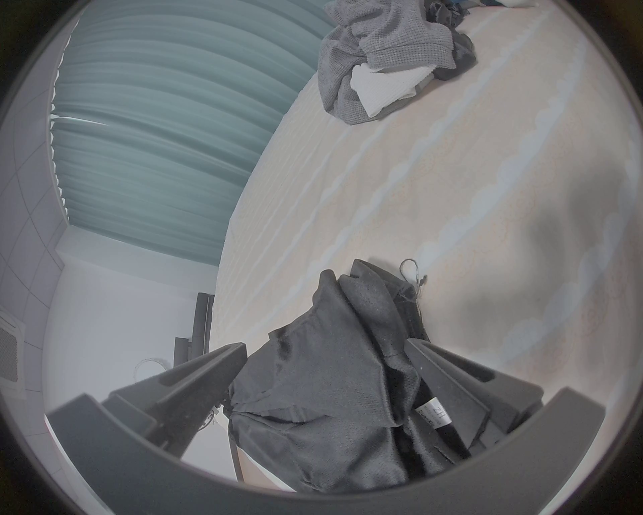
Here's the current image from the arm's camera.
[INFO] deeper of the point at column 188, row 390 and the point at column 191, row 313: the point at column 191, row 313
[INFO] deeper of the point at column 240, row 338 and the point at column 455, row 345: the point at column 240, row 338
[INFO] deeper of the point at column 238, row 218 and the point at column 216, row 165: the point at column 216, row 165
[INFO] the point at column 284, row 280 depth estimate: 0.270m
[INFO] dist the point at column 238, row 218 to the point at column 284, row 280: 0.806m
